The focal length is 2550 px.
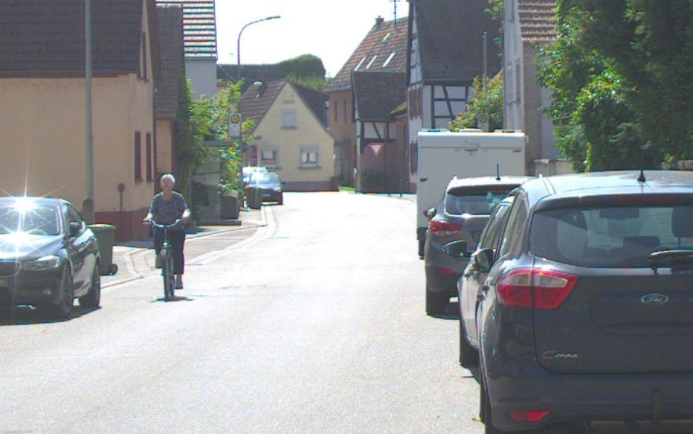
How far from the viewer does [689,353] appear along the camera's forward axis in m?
13.2

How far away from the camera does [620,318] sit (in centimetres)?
1325

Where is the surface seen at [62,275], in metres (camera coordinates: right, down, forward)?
(-3.48, 0.71, 31.32)

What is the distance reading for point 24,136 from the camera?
66.9 meters

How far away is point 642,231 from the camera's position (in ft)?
43.6

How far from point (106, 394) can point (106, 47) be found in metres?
49.3

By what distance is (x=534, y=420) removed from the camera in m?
13.4

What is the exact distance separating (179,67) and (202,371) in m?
53.1

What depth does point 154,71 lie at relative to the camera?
221 feet

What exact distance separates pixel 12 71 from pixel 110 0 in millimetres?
7219

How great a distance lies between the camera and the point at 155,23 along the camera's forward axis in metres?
67.7

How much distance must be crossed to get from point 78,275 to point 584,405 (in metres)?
18.7

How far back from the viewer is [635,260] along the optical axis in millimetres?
13837

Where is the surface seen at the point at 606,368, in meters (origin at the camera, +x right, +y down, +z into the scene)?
(1.36, 0.79, 13.29)

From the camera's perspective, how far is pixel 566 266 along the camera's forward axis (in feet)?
44.4

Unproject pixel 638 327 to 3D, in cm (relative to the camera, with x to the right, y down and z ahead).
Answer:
(153, 57, 1330)
